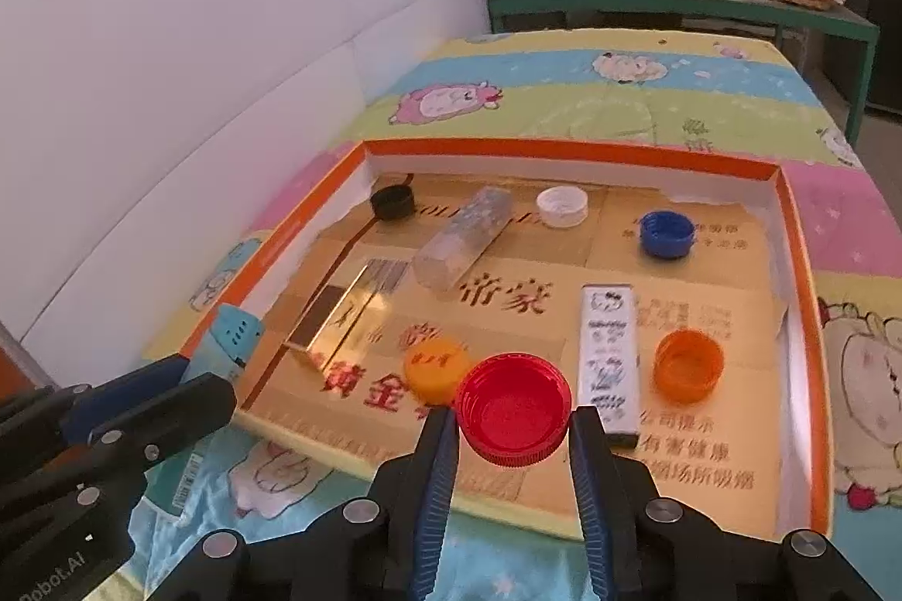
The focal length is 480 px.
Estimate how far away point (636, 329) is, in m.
0.22
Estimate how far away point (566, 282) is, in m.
0.25
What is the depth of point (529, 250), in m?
0.27
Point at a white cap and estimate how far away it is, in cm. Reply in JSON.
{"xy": [562, 204], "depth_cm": 28.2}
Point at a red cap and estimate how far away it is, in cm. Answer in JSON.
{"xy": [515, 403], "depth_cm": 12.9}
